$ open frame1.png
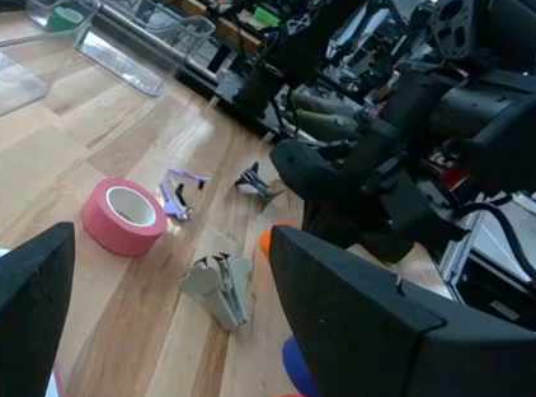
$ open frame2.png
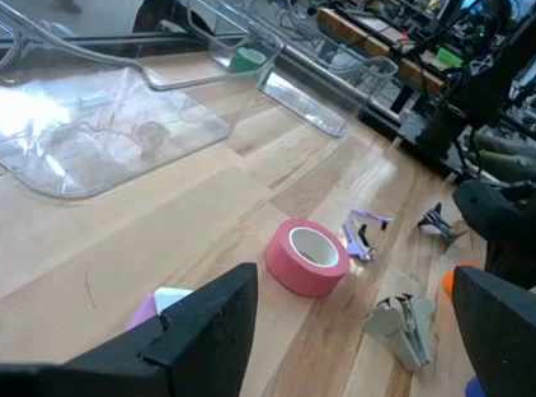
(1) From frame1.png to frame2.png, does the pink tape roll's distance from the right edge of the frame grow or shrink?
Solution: Shrink
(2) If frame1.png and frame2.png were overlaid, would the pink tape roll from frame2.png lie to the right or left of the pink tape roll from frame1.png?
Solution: Right
